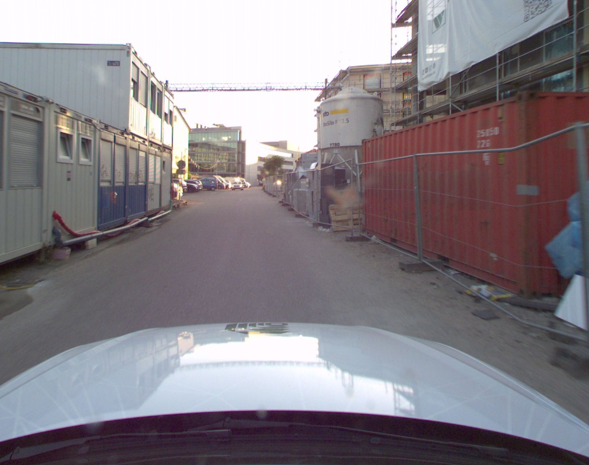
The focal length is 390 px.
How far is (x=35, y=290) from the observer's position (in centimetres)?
563

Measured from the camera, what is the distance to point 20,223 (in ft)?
19.7

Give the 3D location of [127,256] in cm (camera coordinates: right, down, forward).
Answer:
(-379, 52, 844)

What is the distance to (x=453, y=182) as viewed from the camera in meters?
6.70

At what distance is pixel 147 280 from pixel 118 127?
6.78 meters

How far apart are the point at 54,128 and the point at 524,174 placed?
7844 millimetres

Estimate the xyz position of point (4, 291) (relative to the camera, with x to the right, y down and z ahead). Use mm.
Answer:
(-4368, 875, 5511)

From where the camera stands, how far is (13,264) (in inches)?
240

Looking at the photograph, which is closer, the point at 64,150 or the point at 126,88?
the point at 64,150

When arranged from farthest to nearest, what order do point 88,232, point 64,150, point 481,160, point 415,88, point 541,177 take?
point 415,88 → point 88,232 → point 64,150 → point 481,160 → point 541,177

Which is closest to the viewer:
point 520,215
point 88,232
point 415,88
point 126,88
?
point 520,215

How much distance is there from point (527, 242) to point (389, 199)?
4.06 meters

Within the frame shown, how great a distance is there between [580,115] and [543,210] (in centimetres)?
120

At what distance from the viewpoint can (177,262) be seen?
786 centimetres

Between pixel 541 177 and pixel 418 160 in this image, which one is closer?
pixel 541 177

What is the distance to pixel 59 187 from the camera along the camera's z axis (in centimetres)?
725

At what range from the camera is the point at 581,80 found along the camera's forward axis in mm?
11838

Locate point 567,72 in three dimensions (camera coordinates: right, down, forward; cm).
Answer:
(807, -478, 1195)

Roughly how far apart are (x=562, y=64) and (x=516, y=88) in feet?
8.79

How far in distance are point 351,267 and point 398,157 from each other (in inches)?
111

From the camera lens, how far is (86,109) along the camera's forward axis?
35.2ft

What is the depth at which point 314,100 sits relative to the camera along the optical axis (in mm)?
49782

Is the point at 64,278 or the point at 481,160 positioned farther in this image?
the point at 64,278
